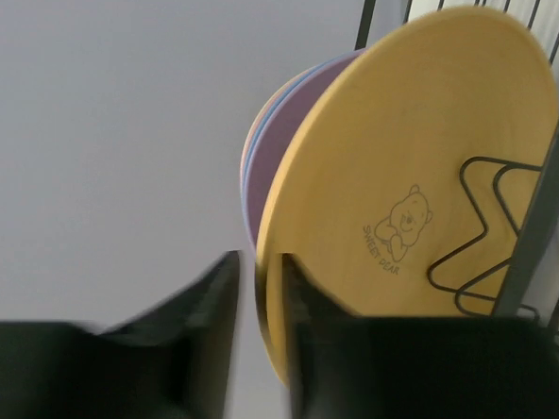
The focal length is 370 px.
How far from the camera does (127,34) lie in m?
0.387

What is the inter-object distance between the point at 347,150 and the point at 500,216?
11.7 cm

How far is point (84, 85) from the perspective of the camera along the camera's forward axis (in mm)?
361

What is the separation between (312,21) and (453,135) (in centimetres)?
33.8

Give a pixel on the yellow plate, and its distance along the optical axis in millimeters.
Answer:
[420, 175], 189 millimeters

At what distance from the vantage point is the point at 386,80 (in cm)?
15.3

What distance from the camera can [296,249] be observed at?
154mm

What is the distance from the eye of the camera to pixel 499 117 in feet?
0.648

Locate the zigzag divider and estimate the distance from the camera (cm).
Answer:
(484, 227), 21.2 cm

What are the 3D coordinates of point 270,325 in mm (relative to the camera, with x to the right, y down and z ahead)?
(-3, 42, 134)

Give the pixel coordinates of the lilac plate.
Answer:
[279, 147]

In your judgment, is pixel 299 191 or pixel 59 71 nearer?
pixel 299 191

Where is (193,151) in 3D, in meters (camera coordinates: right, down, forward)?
(-0.088, -0.059, 0.378)

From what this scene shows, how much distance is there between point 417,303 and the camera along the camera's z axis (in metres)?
0.210

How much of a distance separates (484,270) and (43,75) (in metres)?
0.409

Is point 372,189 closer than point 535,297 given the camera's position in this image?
Yes

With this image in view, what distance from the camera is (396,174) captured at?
181 mm

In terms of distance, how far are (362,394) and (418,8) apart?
1.650 feet

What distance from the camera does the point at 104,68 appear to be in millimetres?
371

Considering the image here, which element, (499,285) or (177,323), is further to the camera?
(499,285)
